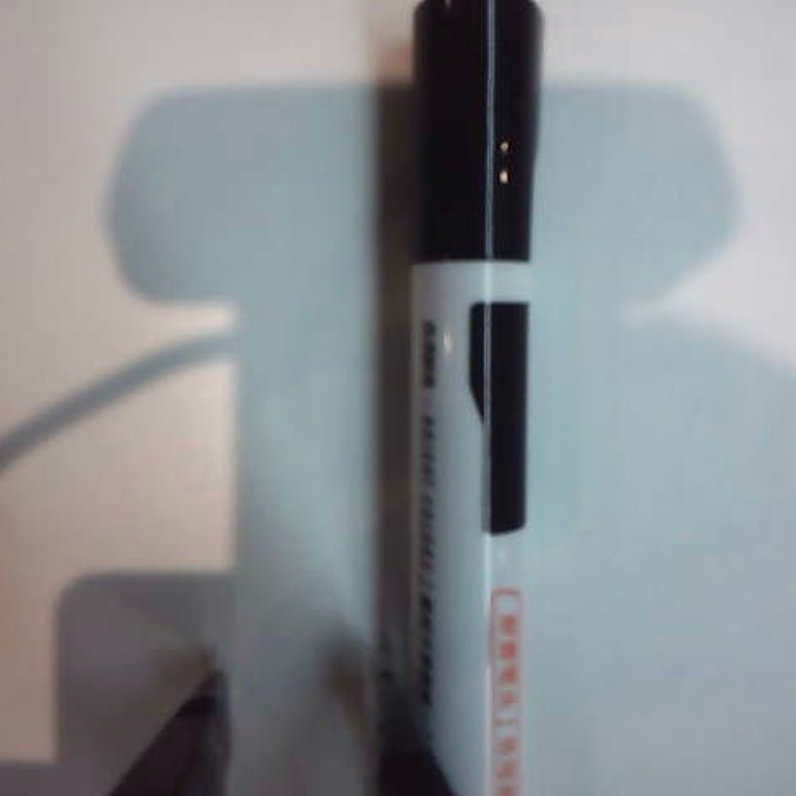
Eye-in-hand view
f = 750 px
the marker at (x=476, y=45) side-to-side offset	0.8 inches right
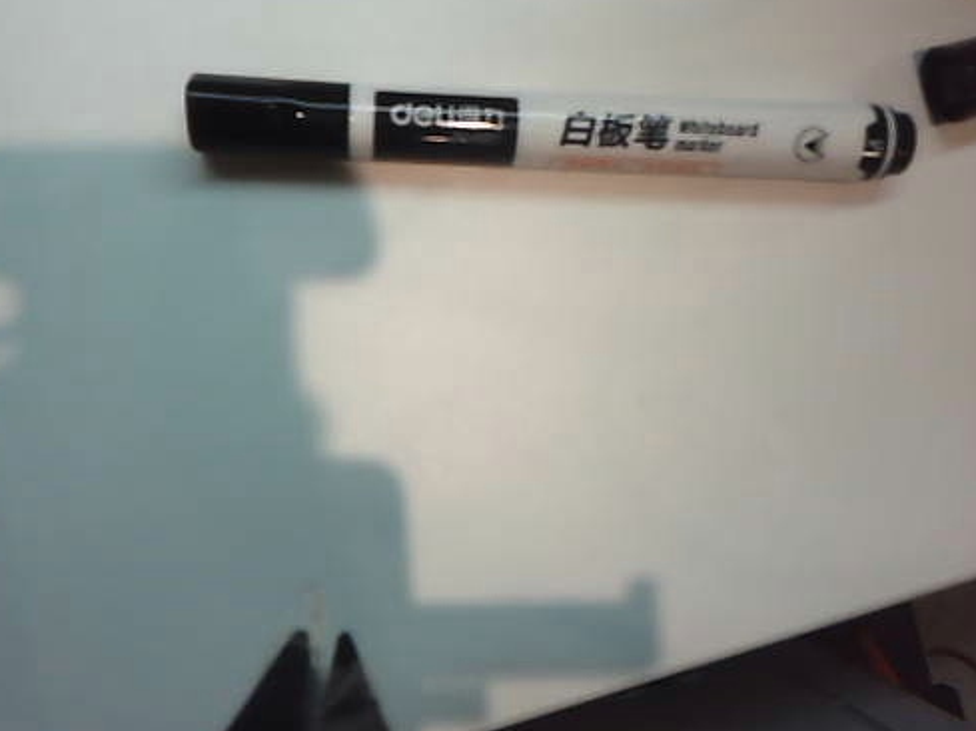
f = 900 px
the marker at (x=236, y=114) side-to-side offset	0.9 inches left
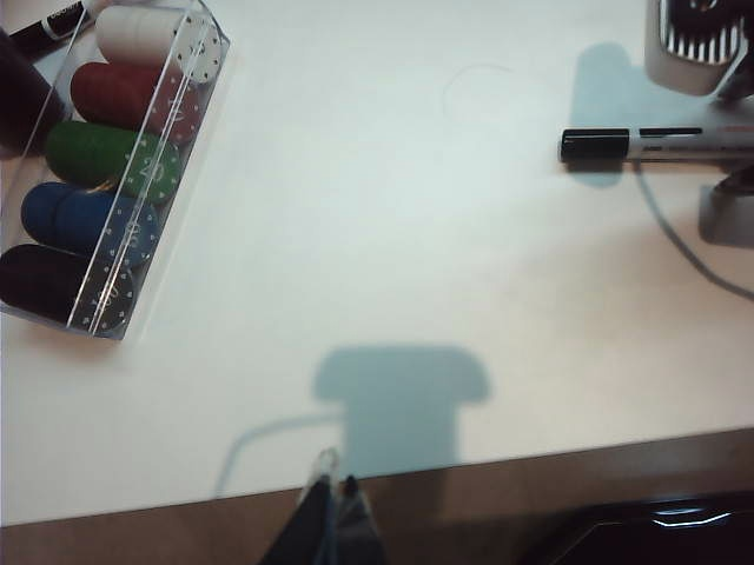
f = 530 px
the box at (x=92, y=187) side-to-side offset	6.4 inches left
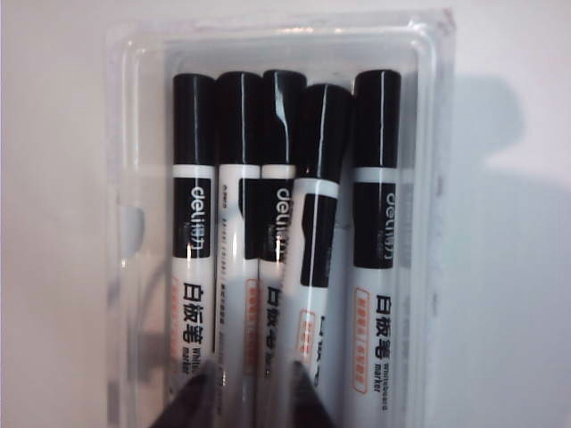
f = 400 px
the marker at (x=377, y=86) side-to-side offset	1.4 inches right
